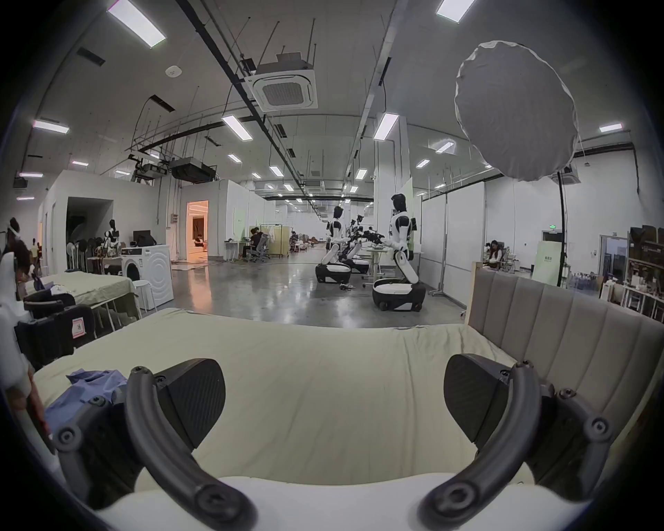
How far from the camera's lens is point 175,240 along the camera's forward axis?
5.983 m

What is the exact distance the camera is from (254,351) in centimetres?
72.8

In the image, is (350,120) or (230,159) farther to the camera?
(230,159)

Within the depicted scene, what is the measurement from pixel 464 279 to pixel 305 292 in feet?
8.466

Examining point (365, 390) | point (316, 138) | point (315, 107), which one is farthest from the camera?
point (316, 138)

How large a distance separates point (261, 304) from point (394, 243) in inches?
78.79

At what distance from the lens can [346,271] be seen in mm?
3910

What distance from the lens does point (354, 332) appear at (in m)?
0.966

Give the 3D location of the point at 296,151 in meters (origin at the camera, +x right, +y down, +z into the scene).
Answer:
(-1.589, -5.087, 7.731)

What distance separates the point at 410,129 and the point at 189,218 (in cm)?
907.4

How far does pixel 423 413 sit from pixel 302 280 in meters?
3.936

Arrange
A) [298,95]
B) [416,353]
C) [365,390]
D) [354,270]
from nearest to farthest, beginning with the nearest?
1. [365,390]
2. [416,353]
3. [298,95]
4. [354,270]

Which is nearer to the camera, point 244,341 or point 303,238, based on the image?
point 244,341

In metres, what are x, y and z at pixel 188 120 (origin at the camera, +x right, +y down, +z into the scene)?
(-4.315, -4.381, 3.767)

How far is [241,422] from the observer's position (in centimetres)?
36.7

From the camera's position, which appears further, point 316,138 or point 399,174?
point 316,138

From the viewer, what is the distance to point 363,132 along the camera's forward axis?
19.183 ft

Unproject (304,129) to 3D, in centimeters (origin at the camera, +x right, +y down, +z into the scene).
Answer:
(-100.1, -504.5, 611.4)

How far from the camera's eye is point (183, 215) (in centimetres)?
614.3

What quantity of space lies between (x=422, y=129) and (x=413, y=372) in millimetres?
7920

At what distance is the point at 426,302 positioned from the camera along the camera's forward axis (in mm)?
2804

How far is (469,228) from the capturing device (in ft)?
7.542

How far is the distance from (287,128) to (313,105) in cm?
437.1
